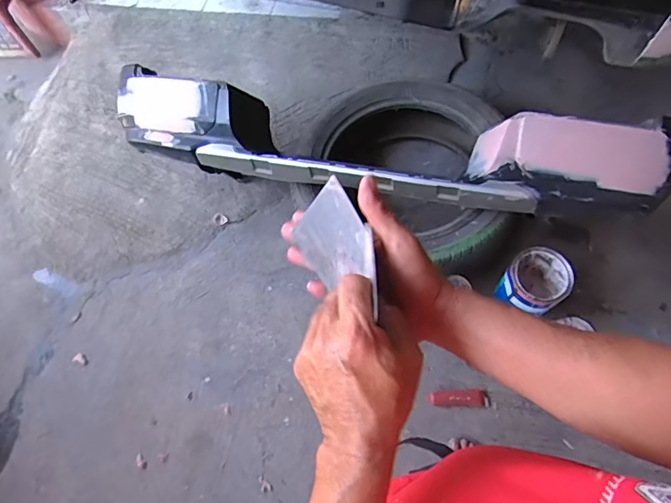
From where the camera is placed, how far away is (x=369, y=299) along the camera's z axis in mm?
359

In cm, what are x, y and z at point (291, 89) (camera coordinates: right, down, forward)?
(-21.2, -78.9, 233.7)

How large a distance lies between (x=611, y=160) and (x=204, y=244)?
1.493 meters

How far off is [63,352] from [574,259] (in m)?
2.021

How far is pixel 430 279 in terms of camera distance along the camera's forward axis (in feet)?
1.307

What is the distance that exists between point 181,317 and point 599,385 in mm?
1705

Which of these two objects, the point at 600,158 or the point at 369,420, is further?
the point at 600,158

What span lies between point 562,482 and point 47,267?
235.5 cm

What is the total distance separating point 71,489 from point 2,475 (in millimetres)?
297

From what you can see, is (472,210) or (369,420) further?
(472,210)

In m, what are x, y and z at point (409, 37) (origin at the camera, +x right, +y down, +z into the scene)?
(0.384, -1.111, 2.494)

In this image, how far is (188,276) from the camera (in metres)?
1.925

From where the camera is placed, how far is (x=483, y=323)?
40.2 cm

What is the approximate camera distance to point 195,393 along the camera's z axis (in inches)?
65.88

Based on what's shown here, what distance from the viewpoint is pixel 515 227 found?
1.635 meters

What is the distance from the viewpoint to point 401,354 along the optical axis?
355 mm

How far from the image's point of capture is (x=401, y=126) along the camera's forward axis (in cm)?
195.4

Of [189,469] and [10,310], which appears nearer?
[189,469]

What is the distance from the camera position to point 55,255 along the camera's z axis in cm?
221.8

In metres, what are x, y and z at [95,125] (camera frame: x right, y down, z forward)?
(-1.219, -0.641, 2.447)

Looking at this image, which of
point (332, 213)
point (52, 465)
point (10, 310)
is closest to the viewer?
point (332, 213)

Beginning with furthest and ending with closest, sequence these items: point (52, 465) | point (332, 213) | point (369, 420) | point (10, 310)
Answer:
point (10, 310), point (52, 465), point (332, 213), point (369, 420)

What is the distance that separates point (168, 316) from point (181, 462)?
0.559 m
